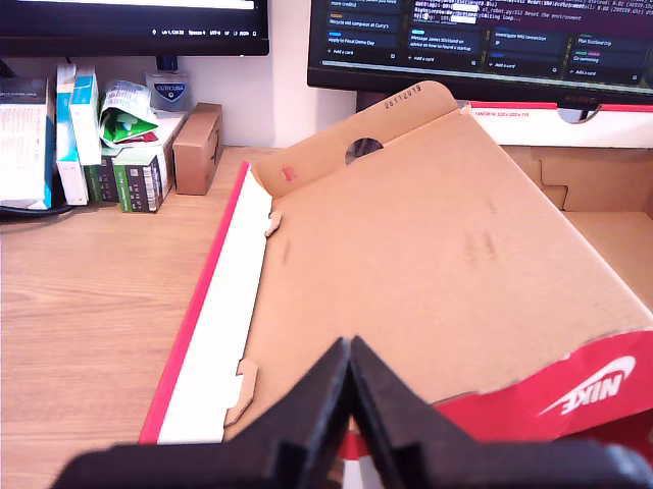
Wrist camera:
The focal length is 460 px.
Q1. How much deeper does point <304, 23> sit in the image than the box at <429, 256>?
(a) 53.5 centimetres
(b) 27.9 centimetres
A1. b

Q2. How far does point <570, 280> lie from the point of view of this shot?
(a) 19.6 centimetres
(b) 60.8 centimetres
(c) 107.3 centimetres
(d) 34.5 centimetres
A2. a

Q3. How much distance separates the camera from point <633, 255>?
(a) 40.9 centimetres
(b) 20.9 centimetres
(c) 5.4 centimetres
(d) 10.7 centimetres
A3. a

